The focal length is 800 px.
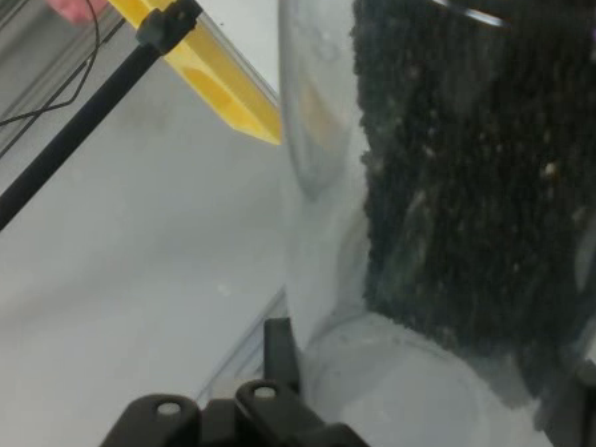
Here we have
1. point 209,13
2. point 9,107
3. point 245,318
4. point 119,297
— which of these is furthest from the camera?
point 9,107

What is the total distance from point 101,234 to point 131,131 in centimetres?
26.8

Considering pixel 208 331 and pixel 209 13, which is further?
pixel 208 331

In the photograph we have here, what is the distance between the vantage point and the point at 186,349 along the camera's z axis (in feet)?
3.707

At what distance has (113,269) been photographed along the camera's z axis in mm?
1337

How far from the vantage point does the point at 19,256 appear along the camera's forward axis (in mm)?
1511

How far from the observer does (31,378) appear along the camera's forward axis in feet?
4.163

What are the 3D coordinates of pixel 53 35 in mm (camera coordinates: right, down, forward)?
(-751, -580, 2459)

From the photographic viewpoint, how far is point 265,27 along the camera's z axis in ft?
2.038

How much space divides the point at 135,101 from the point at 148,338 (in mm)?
643

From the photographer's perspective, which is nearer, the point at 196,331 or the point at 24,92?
the point at 196,331

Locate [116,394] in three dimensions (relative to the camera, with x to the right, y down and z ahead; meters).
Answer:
(-0.258, 0.244, 1.148)

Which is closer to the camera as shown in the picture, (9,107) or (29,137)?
(29,137)

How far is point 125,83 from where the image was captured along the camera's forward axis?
2.384 feet

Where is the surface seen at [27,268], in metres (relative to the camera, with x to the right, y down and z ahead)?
(-0.496, 0.082, 1.472)

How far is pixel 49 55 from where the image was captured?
2378 millimetres

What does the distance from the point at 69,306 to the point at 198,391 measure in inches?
17.40

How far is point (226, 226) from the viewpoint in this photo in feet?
4.114

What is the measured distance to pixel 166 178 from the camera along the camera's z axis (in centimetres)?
142.4

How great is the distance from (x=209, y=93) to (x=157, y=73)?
71.6 cm

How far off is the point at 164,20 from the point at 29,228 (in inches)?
37.54

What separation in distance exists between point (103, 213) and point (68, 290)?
0.166 metres

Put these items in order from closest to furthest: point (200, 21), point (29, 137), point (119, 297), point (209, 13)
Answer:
point (209, 13), point (200, 21), point (119, 297), point (29, 137)
